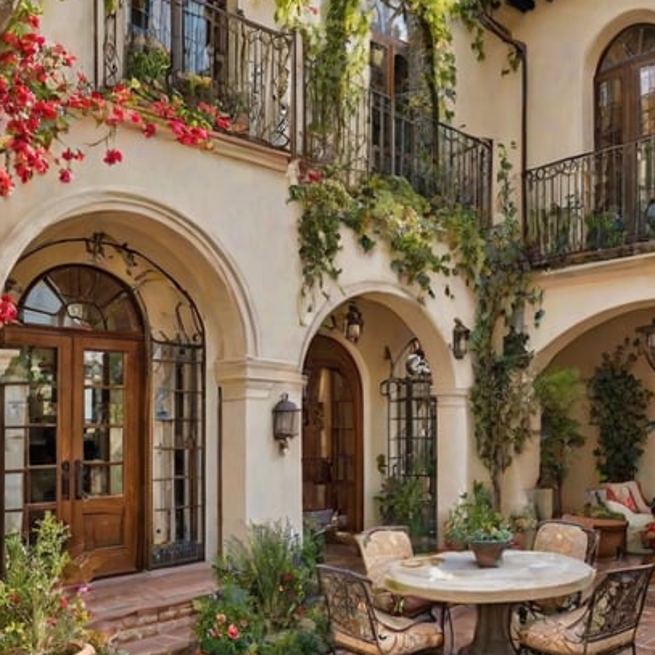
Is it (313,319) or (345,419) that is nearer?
(313,319)

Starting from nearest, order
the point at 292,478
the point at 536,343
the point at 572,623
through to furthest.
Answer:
the point at 572,623, the point at 292,478, the point at 536,343

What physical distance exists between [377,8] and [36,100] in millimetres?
5907

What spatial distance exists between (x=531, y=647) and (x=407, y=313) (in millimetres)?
4735

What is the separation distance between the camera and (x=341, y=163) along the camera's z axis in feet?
27.1

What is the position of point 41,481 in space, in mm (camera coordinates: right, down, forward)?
(-2667, 1453, 7144)

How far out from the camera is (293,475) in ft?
24.3

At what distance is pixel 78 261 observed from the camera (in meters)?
7.45

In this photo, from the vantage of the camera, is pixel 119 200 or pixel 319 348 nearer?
pixel 119 200

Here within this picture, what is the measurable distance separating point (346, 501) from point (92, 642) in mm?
6075

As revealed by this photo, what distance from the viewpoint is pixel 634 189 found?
8814 millimetres

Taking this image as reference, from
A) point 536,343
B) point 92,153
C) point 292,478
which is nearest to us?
point 92,153

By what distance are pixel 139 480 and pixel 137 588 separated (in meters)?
1.13

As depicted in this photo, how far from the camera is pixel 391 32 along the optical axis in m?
9.63

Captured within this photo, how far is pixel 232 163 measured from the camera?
709 centimetres

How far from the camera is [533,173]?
993cm

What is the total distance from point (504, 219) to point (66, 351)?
5748 mm

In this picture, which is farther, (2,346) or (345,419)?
(345,419)

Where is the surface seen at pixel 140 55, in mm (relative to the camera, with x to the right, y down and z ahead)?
(-1588, -2323, 6680)

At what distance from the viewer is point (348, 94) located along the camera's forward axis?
27.2 feet

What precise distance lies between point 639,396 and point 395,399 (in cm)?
350

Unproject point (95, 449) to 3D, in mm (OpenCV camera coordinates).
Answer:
(-2277, 1216, 7525)

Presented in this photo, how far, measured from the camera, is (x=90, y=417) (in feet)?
24.7
